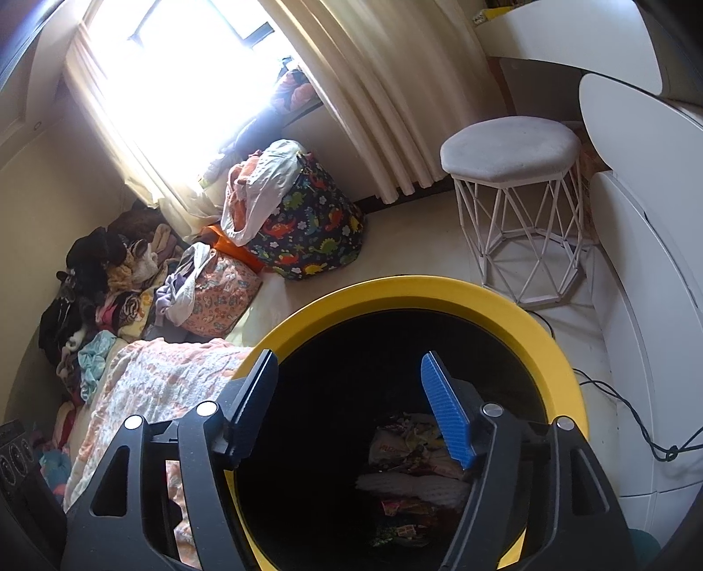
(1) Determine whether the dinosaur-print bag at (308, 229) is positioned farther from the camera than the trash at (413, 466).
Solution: Yes
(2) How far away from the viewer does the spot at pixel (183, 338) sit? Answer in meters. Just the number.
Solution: 1.42
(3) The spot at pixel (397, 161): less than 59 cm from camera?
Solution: No
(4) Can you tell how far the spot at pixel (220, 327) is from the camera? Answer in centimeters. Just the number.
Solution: 138
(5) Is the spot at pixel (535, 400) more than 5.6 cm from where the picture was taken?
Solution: Yes
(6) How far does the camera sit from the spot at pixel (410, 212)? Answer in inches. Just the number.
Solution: 50
